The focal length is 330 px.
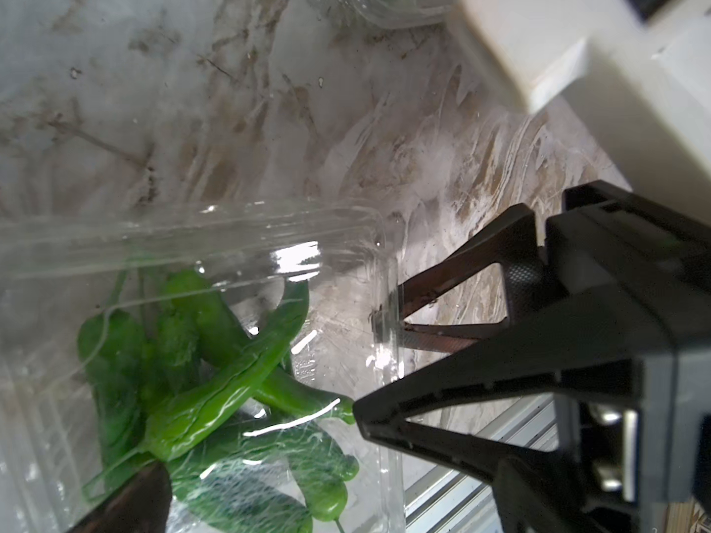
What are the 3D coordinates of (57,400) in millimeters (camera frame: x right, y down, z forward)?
(-126, 53, 130)

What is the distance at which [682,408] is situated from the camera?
6.7 cm

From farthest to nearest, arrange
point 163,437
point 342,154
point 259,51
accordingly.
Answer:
1. point 342,154
2. point 259,51
3. point 163,437

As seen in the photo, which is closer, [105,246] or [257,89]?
[105,246]

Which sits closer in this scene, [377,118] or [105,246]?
[105,246]

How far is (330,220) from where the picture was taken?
0.608ft

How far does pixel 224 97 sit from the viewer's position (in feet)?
0.492

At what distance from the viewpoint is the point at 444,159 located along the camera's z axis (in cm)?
22.2

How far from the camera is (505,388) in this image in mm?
86

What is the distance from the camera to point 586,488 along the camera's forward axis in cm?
7.7

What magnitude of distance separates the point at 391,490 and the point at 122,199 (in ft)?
0.792

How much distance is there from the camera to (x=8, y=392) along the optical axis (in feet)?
0.397

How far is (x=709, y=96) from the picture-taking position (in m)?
0.074

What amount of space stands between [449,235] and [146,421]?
0.649 feet

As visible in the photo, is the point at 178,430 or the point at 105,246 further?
the point at 105,246

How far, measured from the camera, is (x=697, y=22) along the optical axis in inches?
2.71

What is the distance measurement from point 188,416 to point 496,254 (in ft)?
0.423

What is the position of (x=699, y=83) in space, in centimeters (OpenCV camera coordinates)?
(6.8, -3.4, 7.3)

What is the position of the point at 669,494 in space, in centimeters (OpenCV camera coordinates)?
(6.5, 4.5, 7.1)

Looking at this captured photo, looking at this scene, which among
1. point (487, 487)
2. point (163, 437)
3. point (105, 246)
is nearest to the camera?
point (163, 437)

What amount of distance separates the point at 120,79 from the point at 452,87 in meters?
0.179

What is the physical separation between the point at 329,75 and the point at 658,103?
13.9 cm

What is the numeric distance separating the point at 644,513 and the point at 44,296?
7.75 inches
